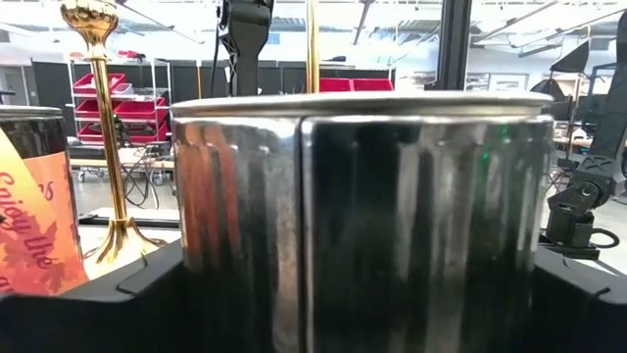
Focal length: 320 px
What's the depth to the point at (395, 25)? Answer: ~4.050m
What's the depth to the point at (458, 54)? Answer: ~0.524m
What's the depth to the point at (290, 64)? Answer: ~4.028m
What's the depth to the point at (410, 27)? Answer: ~4.051m
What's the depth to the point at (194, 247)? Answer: ~0.065m
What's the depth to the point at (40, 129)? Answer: ~0.102m
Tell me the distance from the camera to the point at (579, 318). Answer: ~0.061m
